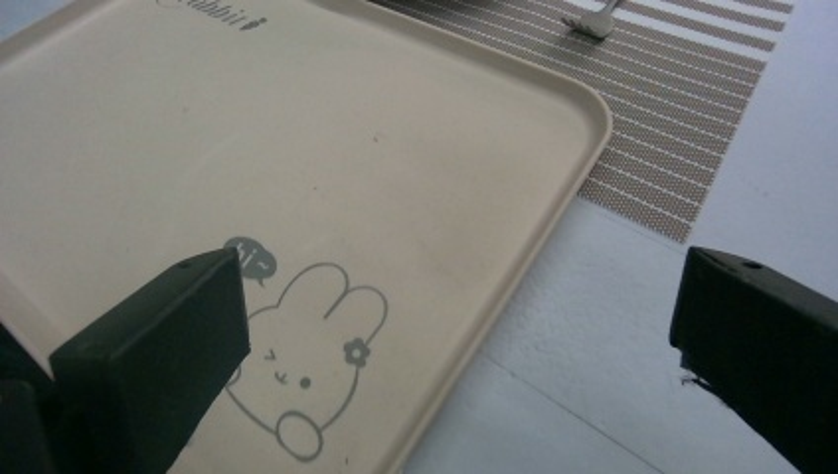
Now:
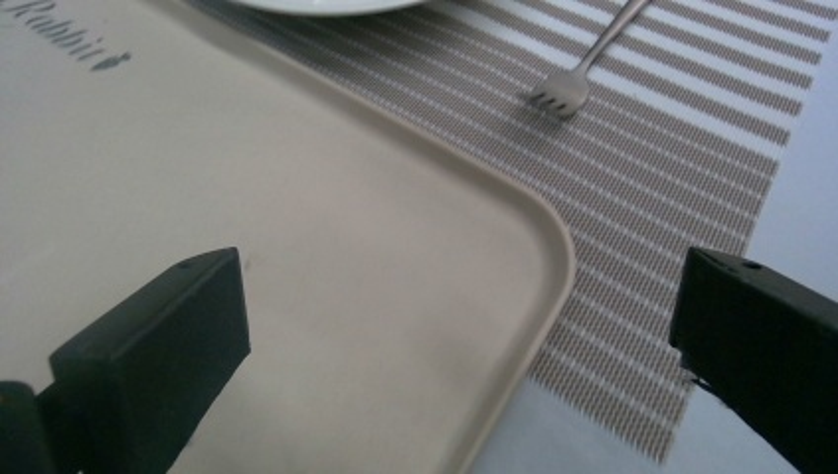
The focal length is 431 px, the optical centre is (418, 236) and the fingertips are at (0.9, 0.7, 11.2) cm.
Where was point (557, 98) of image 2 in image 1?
[589, 28]
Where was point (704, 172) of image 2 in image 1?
[707, 72]
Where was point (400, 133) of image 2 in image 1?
[475, 54]
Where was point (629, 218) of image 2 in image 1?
[650, 102]
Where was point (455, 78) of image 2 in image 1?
[510, 21]
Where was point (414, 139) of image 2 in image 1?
[482, 53]
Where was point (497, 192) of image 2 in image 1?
[550, 86]
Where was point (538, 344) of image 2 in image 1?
[582, 178]
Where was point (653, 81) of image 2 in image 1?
[664, 16]
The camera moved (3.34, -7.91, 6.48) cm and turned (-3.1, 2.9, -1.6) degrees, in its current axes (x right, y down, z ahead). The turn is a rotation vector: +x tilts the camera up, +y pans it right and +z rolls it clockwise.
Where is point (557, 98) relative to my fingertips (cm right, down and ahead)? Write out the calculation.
Match in image 1: (589, 28)
Lens distortion: small
Corrected for the turn = (589, 28) rotated by (3.1, -2.9, 1.6) degrees = (575, 7)
Disparity in y = 7 - 98 = -91 px
Pixels from centre = 7 - 236 = -229 px
Depth = (focal length · move down - pixels from centre · move ahead) / disparity = (431 · (-7.91) - (-229) · 6.48) / (-91) = (-3409.21 - (-1483.92)) / (-91) = -1925.29 / (-91) = 21.2 cm
Right of the camera = (x - centre x) · depth / focal length = (557 - 418) · 21.2 / 431 = 6.8 cm
Down from the camera = (y - centre y) · depth / focal length = (98 - 236) · 21.2 / 431 = -6.8 cm
Offset = (right, down, depth) - fingertips = (6.8, -6.8, 21.2) - (0.9, 0.7, 11.2) = (5.9, -7.5, 10.0) cm
Between the fingers? no
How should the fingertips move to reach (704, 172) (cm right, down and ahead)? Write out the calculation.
Match in image 1: (707, 72)
Lens distortion: small
Corrected for the turn = (707, 72) rotated by (3.1, -2.9, 1.6) degrees = (687, 58)
Disparity in y = 58 - 172 = -114 px
Pixels from centre = 58 - 236 = -178 px
Depth = (focal length · move down - pixels from centre · move ahead) / disparity = (431 · (-7.91) - (-178) · 6.48) / (-114) = (-3409.21 - (-1153.44)) / (-114) = -2255.77 / (-114) = 19.8 cm
Right of the camera ≈ 13.3 cm
Down from the camera ≈ -3.0 cm
Offset = (right, down, depth) - fingertips = (13.3, -3.0, 19.8) - (0.9, 0.7, 11.2) = (12.4, -3.7, 8.6) cm
Between the fingers? no
